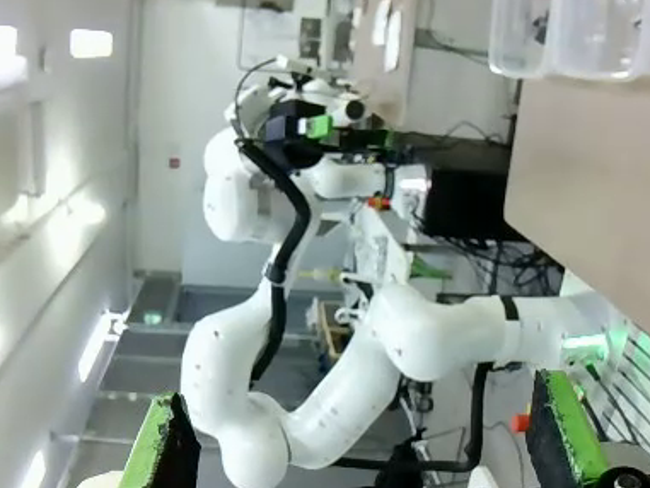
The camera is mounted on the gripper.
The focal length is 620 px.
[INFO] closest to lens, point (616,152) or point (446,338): Point (616,152)
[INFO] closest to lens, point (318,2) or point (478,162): Point (478,162)
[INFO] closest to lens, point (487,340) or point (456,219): Point (487,340)
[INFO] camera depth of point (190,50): 5.25 metres
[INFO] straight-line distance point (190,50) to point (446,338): 4.91 metres
